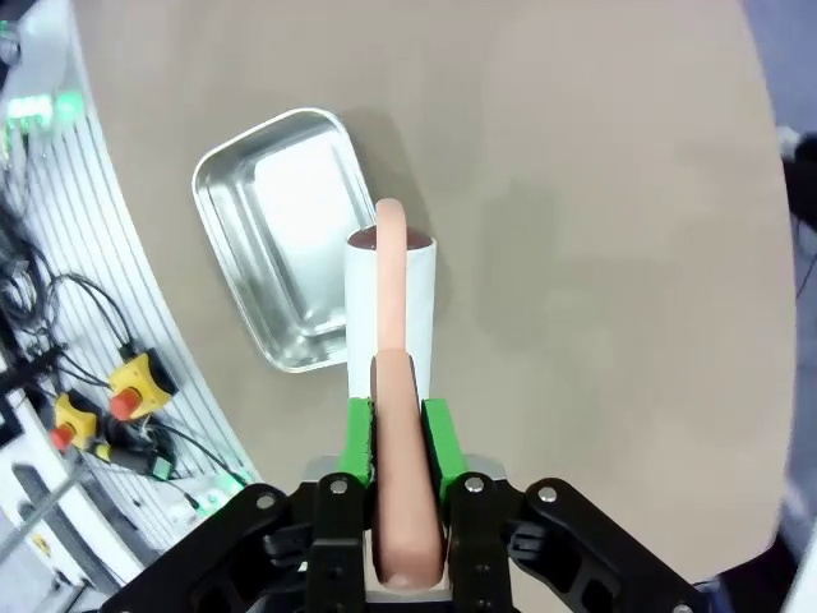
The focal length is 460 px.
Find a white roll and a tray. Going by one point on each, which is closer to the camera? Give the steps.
White roll: at (361, 258), depth ~ 19.7 cm
Tray: at (278, 192), depth ~ 36.8 cm
Compare the depths: 19.7 < 36.8
Answer: white roll
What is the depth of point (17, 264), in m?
0.556
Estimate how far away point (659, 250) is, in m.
0.345
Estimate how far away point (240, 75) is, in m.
0.337
